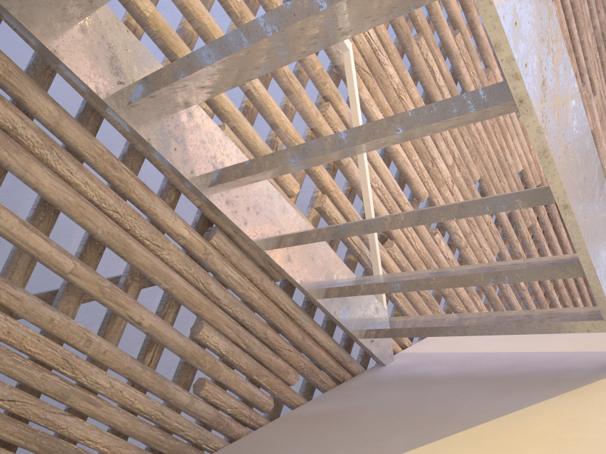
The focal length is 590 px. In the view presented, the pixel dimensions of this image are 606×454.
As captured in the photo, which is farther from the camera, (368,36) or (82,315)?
(82,315)

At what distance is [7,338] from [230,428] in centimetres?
40

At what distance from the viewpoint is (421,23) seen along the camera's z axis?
167cm

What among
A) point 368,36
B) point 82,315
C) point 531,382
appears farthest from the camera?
point 82,315

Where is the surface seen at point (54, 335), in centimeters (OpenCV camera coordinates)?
(-34, 14, 82)

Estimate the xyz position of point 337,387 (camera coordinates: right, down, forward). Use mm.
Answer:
(72, 321, 1229)

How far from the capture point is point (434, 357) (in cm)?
133

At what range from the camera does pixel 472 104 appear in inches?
28.4

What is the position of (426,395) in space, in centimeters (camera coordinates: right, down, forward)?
(23, 29, 106)

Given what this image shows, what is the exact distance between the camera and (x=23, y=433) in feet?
2.43

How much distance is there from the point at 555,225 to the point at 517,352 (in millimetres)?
1293

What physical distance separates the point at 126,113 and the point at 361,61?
65 cm

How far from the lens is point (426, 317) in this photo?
127 centimetres

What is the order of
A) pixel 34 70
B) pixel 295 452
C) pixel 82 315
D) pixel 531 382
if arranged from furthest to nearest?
pixel 82 315 > pixel 531 382 > pixel 34 70 > pixel 295 452

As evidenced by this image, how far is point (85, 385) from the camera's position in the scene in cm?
84

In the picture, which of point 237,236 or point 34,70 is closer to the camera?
point 34,70

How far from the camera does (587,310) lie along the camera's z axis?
41.3 inches

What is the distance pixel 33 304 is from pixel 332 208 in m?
0.67

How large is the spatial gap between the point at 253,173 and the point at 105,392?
382 millimetres

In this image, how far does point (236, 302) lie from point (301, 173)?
375mm

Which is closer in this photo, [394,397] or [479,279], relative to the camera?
[479,279]

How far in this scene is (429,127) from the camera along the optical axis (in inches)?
30.9

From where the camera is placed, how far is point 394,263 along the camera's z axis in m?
1.47
